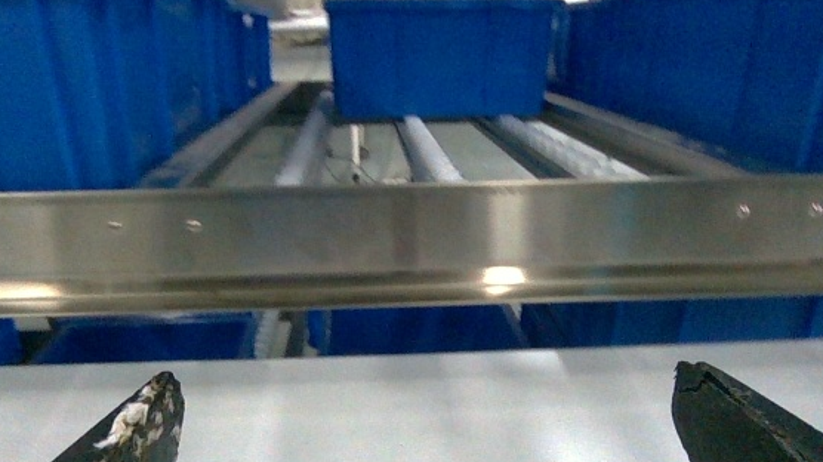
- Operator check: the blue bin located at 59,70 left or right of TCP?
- Left.
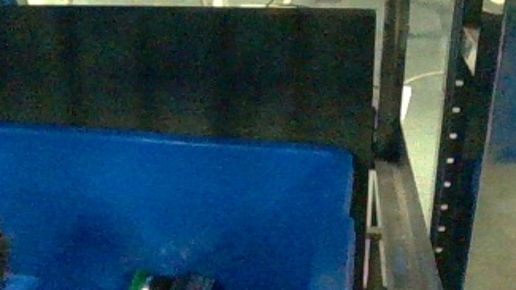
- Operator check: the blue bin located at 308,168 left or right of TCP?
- Right.
